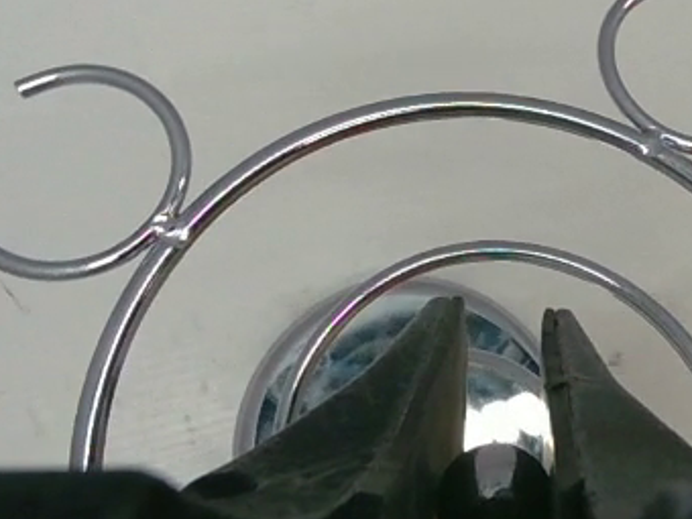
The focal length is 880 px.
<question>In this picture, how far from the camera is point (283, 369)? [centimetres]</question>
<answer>40.8</answer>
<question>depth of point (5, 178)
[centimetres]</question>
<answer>43.1</answer>
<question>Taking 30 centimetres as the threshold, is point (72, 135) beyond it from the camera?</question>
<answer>yep</answer>
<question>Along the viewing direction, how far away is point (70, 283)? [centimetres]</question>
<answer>42.2</answer>
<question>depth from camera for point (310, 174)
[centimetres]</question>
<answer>43.4</answer>
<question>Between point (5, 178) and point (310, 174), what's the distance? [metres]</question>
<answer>0.133</answer>
